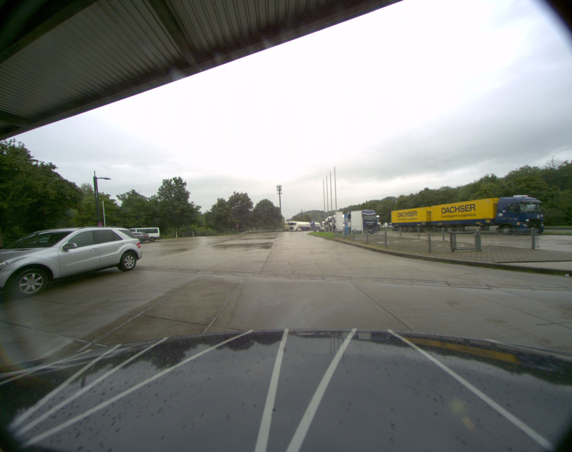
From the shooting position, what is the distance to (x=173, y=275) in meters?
7.48

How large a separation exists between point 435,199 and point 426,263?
50.2m

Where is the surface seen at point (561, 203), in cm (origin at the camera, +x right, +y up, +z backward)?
(4305, 388, -3156)

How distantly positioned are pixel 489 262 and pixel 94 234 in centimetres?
1385

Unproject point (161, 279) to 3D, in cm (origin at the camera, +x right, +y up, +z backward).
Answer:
(-431, -176, -690)

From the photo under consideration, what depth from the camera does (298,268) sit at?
785cm

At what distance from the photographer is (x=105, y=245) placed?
717 cm

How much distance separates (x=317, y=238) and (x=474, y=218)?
18.4 metres

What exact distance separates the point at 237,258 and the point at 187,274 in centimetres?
353

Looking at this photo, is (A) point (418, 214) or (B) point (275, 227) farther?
(B) point (275, 227)

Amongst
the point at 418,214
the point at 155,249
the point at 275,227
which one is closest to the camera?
the point at 155,249

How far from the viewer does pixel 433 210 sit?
29173mm

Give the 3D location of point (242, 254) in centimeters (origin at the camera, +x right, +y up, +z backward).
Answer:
(-278, -161, -1256)

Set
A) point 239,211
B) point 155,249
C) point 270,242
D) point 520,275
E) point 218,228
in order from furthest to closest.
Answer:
point 239,211
point 218,228
point 270,242
point 155,249
point 520,275

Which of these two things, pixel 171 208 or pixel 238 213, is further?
pixel 238 213

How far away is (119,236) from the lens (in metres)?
7.71

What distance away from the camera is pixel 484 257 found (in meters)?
7.94

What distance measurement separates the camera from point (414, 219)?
3251 cm

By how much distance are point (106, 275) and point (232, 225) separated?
159 feet

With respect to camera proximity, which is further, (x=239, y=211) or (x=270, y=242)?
(x=239, y=211)

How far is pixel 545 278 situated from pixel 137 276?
41.9 ft

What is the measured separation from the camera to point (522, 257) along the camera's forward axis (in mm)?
7827

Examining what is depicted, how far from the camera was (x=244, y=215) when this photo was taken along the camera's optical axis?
58.0m
